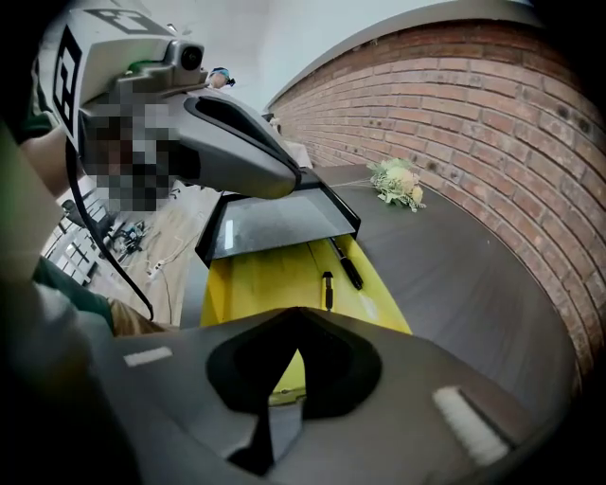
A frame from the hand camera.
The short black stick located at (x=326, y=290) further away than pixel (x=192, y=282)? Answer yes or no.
no
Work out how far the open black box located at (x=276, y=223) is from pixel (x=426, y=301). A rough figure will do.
25 centimetres
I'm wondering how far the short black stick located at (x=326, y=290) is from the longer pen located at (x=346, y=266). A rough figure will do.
5 centimetres
